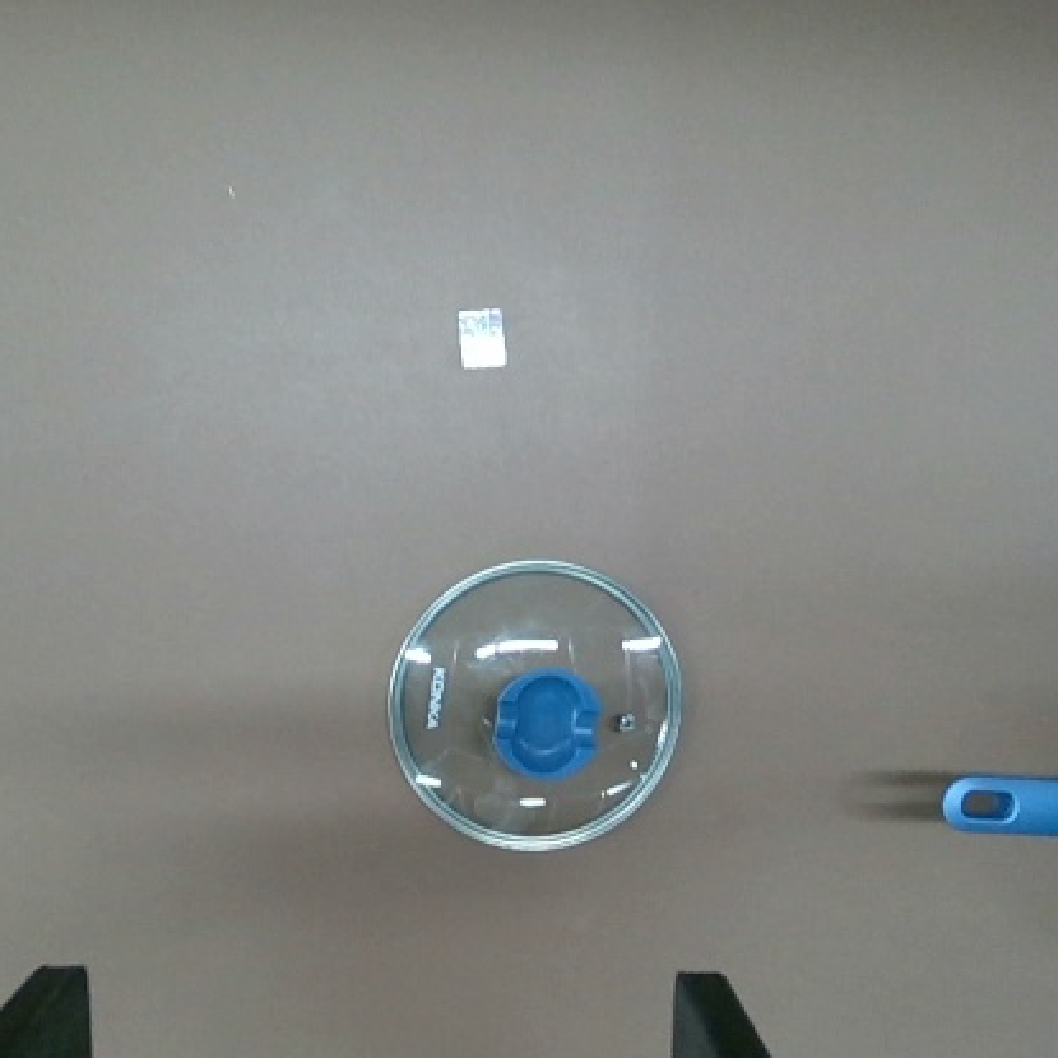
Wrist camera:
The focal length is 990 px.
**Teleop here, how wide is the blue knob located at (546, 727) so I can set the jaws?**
5.3 centimetres

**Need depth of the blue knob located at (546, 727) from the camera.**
54.1 centimetres

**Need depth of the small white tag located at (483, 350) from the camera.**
55.7 centimetres

